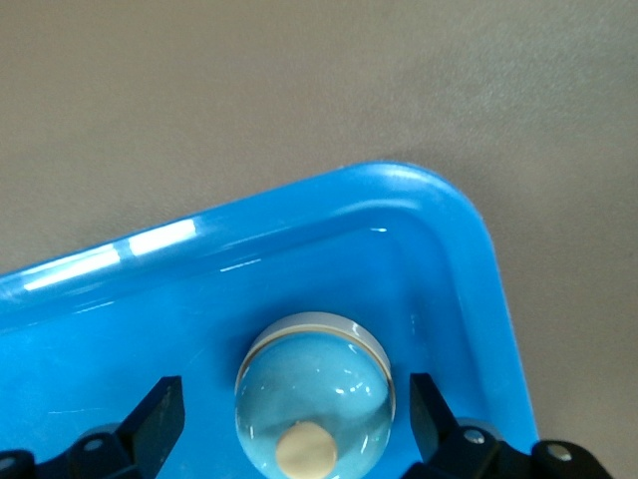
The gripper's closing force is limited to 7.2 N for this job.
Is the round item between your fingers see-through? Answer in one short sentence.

Yes, the round item looks see-through.

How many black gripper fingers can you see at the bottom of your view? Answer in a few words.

Two gripper fingers

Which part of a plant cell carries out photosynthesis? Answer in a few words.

The chloroplast

Depth to the point @ [314, 399], please. Use centimeters. Answer in JSON.

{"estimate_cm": 12.7}

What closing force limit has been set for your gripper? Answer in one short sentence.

The closing force limit is 7.2 N.

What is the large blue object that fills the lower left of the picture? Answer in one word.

Tray

